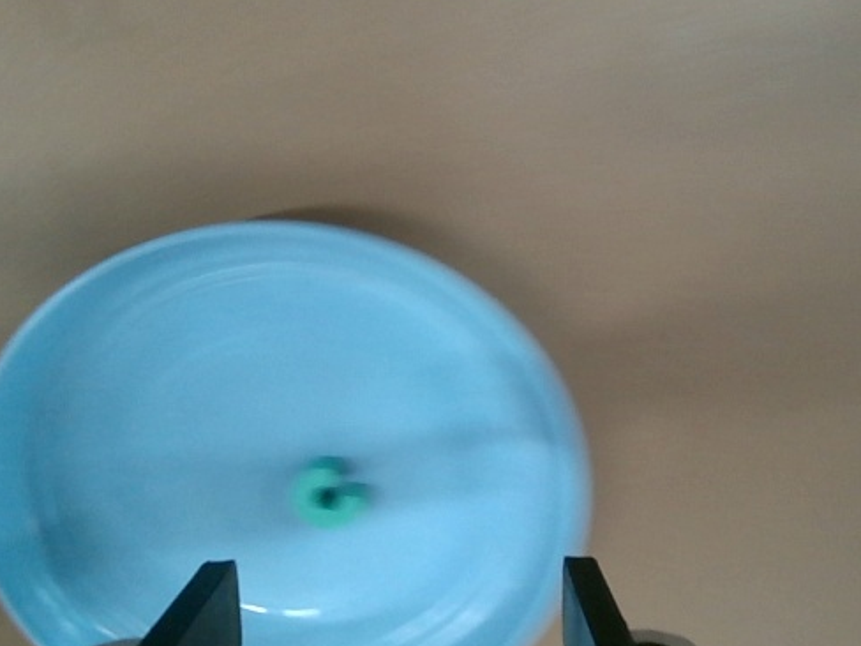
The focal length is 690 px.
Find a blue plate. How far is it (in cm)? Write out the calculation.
Position in the image: (293, 399)
Edge pixels: (5, 349), (553, 607)
Span in the image = sqrt((553 - 5)^2 + (607 - 349)^2) = 606 px
Physical span: about 20.0 cm
Depth = focal length * physical span / span in the image = 690 * 20.0 / 606 = 22.8 cm
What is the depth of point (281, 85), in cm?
20.8
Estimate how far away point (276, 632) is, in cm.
26.4
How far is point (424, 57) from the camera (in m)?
0.21
